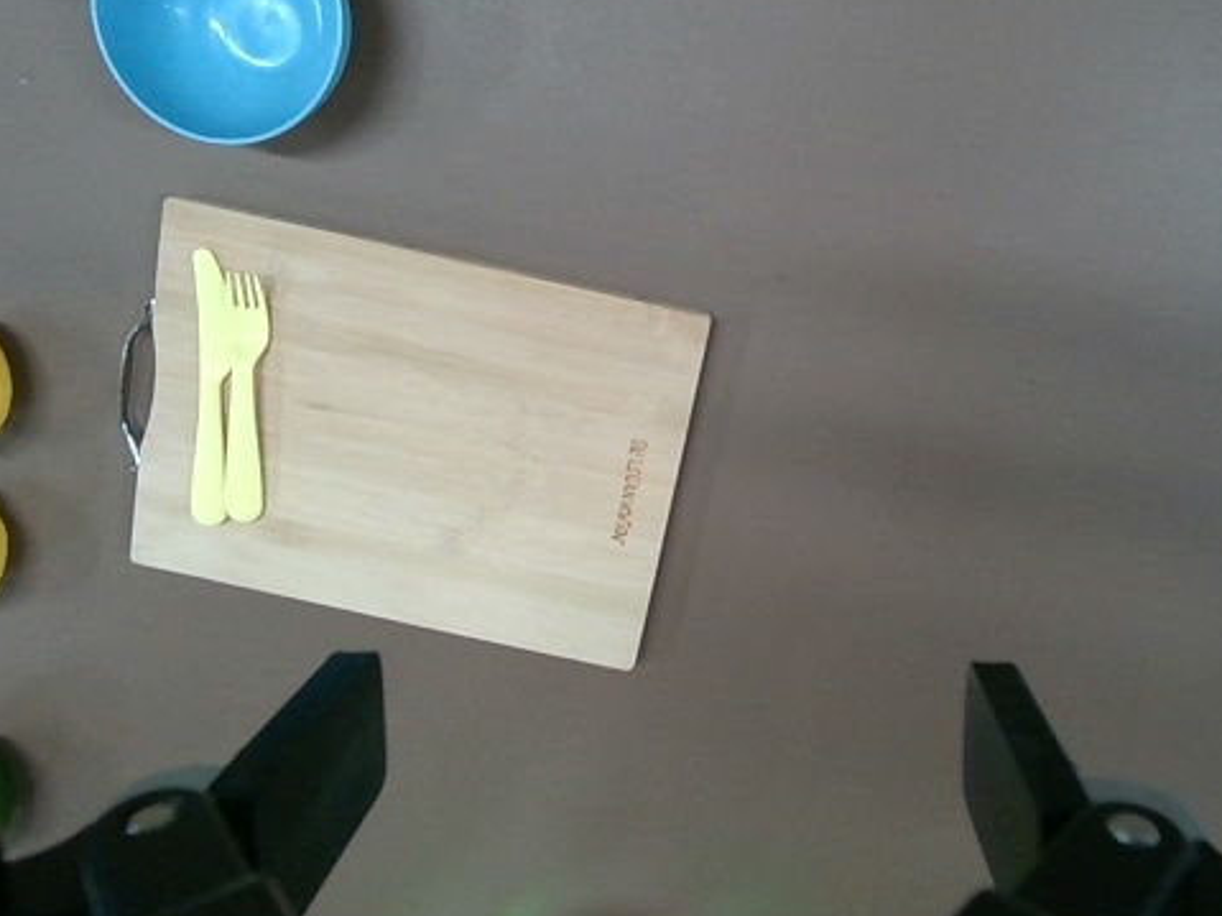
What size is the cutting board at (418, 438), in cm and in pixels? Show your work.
True size ≈ 32.4 cm
Edge pixels: (157, 381), (672, 494)
Apparent size = √((672 − 157)² + (494 − 381)²) = 527 px
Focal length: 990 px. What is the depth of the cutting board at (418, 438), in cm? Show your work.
Depth = focal length × true size ÷ apparent size = 990 × 32.4 ÷ 527 = 60.9 cm
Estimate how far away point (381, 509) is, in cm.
61.7
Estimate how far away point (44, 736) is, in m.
0.67
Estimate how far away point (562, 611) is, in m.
0.63
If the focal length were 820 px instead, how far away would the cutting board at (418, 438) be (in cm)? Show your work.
Depth = focal length × true size ÷ apparent size = 820 × 32.4 ÷ 527 = 50.4 cm
